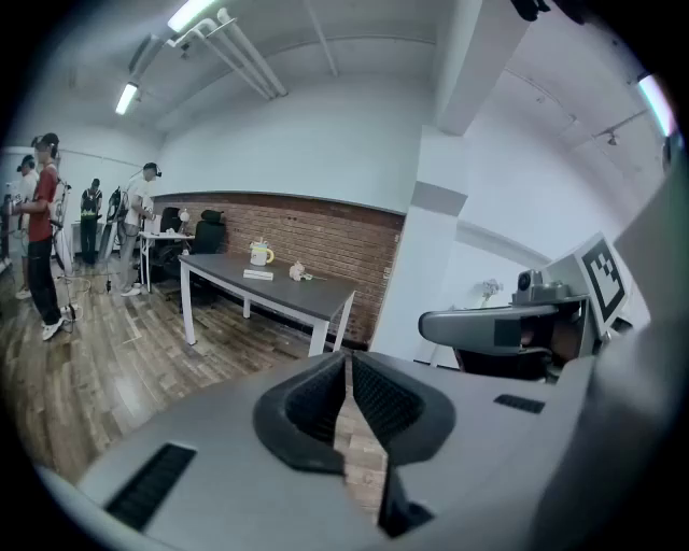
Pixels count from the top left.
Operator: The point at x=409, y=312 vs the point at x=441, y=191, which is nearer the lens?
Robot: the point at x=441, y=191
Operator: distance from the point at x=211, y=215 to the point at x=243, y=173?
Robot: roughly 0.68 meters
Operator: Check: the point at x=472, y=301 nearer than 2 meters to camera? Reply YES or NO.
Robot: YES
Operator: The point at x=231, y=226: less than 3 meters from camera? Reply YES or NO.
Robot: YES
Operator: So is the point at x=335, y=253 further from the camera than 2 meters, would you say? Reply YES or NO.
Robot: NO
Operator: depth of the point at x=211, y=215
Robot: roughly 1.64 meters
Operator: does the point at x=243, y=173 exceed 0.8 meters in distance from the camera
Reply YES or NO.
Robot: YES
